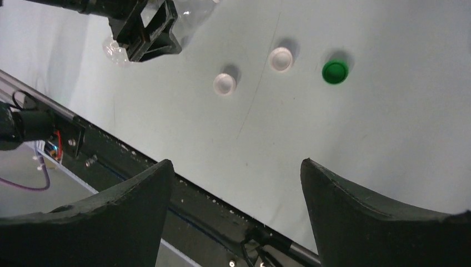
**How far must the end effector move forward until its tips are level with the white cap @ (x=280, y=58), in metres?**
Estimated 0.197 metres.

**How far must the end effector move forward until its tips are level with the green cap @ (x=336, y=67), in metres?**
Estimated 0.167 metres.

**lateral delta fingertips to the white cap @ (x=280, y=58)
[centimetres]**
Looks like 5.7 centimetres right.

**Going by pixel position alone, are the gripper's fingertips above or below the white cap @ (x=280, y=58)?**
In the image, the gripper's fingertips are below the white cap @ (x=280, y=58).

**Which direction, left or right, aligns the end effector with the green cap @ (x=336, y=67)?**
Pretty sure it's right.

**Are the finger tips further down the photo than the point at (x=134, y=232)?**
No.

